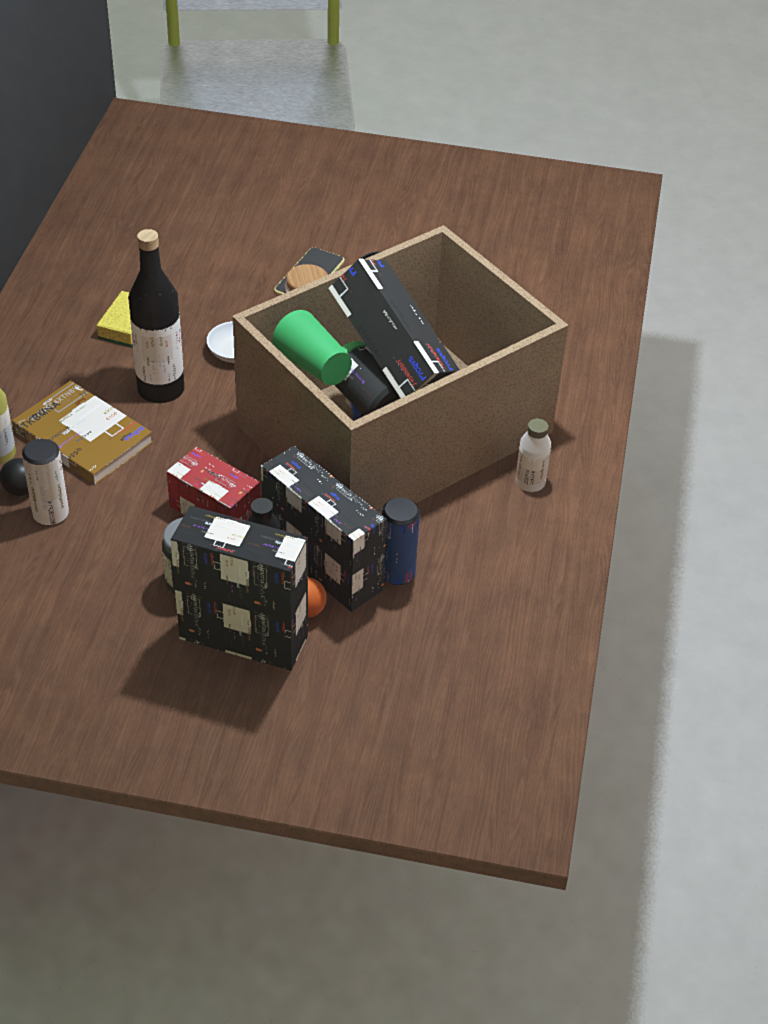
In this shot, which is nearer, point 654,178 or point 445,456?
point 445,456

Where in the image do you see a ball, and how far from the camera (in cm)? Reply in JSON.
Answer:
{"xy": [14, 477], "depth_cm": 239.5}

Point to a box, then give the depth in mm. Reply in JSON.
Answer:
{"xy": [328, 526], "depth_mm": 2224}

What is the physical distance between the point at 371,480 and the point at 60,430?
0.515 meters

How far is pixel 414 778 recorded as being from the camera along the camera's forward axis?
2107 millimetres

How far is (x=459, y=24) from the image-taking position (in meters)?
4.875

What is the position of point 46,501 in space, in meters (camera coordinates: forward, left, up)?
(2.354, 0.490, 0.015)

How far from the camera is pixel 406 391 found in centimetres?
234.1

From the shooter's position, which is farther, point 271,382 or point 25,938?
point 25,938

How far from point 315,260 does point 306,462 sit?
2.190 ft

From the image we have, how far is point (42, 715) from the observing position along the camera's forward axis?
2156mm

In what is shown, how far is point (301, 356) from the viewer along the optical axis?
2.371m

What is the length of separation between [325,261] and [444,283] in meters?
0.307

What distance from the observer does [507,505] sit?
8.060 ft

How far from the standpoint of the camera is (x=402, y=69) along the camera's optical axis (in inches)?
184.55

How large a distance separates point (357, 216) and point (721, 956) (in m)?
1.450

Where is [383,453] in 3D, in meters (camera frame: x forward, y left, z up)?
(2.321, 0.001, 0.084)

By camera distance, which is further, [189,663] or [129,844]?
[129,844]

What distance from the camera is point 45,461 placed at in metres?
2.301
